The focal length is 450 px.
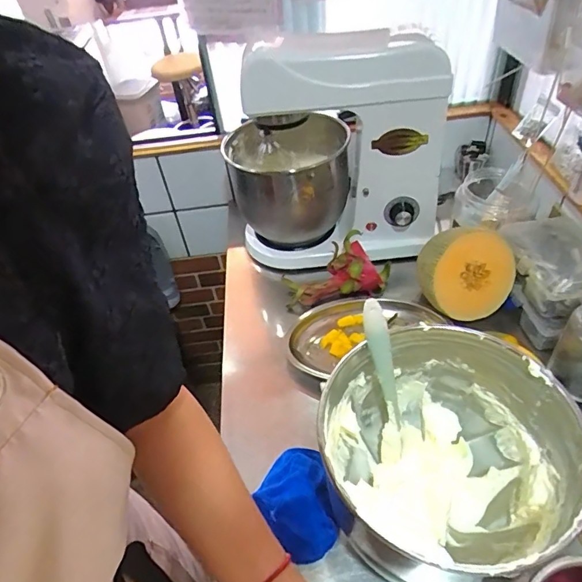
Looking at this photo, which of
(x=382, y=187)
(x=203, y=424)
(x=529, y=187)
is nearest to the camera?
(x=203, y=424)

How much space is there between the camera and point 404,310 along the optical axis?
77.6cm

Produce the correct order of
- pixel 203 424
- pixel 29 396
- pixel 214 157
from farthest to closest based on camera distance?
1. pixel 214 157
2. pixel 203 424
3. pixel 29 396

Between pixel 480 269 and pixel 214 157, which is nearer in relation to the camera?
pixel 480 269

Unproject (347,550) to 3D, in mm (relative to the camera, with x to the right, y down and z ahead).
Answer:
(66, 302, 528)

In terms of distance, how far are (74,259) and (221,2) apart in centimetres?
80.4

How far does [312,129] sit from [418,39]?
8.70 inches

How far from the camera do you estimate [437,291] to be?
0.73 m

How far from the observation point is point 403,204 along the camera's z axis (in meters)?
0.81

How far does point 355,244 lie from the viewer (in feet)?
2.57

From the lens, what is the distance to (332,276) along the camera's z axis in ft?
2.67

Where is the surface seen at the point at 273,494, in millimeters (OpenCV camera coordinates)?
(-22, 250, 558)

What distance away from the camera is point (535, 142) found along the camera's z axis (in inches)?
35.73

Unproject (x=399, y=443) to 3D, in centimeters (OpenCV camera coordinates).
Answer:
(12.8, 18.2, 54.0)

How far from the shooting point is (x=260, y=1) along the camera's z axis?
0.84 meters

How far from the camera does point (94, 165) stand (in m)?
0.23

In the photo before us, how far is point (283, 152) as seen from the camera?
0.85 meters

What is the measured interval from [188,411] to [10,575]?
20.9 cm

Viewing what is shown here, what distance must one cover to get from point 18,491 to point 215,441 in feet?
0.72

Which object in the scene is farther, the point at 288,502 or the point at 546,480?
the point at 288,502

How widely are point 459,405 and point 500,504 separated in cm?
11.5

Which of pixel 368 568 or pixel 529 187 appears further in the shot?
pixel 529 187

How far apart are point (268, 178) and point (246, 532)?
553mm
